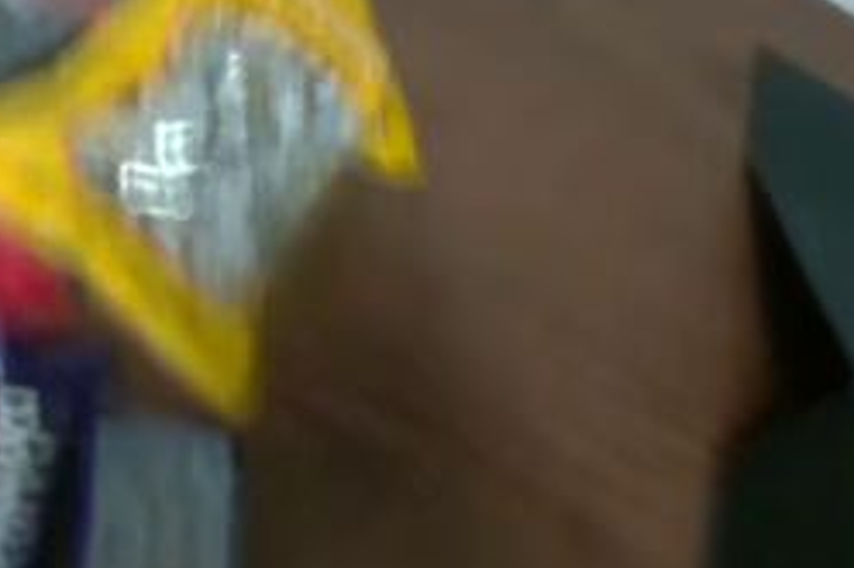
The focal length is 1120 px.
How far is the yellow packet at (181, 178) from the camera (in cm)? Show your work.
Actual size ≈ 11.3 cm
Edges: (78, 272), (366, 10)
Size in the image = √((366 - 78)² + (272 - 10)²) = 389 px
Distance from the camera = focal length × actual size / size in the image = 1120 × 11.3 / 389 = 32.5 cm
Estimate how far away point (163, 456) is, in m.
0.29
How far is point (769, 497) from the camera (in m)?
0.38
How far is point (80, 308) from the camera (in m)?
0.32
